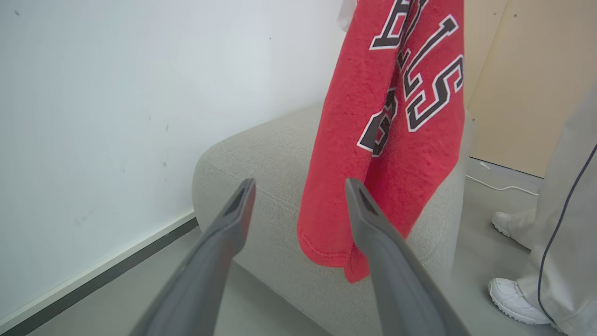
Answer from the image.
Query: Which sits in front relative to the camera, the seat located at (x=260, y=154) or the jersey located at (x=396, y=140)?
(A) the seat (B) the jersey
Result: B
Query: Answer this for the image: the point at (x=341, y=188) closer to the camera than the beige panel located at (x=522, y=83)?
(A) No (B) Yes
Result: B
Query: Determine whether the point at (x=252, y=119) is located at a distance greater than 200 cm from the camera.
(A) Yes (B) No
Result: B
